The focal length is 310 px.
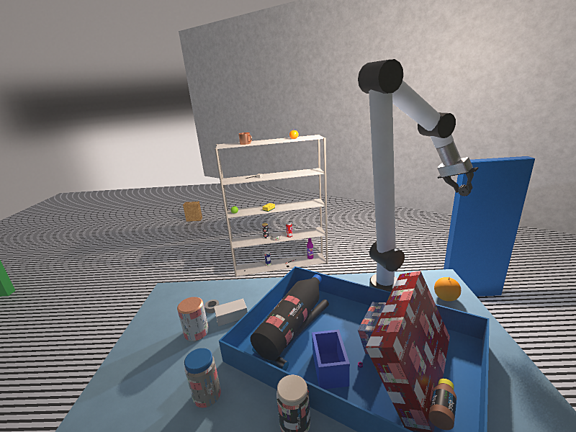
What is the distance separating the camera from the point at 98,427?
2.275ft

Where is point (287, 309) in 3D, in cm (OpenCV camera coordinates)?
(-0.1, 25.5, 83.9)

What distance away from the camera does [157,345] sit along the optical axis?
907 mm

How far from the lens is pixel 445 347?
2.567 ft

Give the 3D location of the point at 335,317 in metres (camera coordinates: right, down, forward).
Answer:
(0.150, 0.319, 0.961)

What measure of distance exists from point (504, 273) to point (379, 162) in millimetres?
1934

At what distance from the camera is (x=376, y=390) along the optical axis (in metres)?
0.73

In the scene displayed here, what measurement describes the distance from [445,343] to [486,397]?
6.93 inches

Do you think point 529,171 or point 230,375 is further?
point 529,171

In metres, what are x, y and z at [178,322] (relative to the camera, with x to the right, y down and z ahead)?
(-0.356, 0.344, 0.995)

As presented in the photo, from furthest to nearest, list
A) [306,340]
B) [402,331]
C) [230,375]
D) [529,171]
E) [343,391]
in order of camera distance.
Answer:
[529,171] → [306,340] → [230,375] → [343,391] → [402,331]

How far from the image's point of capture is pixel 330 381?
2.396 ft

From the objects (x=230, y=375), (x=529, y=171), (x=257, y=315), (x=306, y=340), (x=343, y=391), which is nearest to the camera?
(x=343, y=391)

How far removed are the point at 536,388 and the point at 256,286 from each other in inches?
32.56

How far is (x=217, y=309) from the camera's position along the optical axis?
98.2cm

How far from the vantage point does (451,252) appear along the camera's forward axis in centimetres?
213.7

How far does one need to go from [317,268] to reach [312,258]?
0.16 meters

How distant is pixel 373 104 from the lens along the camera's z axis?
808 mm

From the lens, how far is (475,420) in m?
0.65

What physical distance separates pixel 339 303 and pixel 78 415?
751 millimetres

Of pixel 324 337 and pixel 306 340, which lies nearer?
pixel 324 337

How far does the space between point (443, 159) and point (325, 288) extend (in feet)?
1.96

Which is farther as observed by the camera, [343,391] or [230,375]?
[230,375]
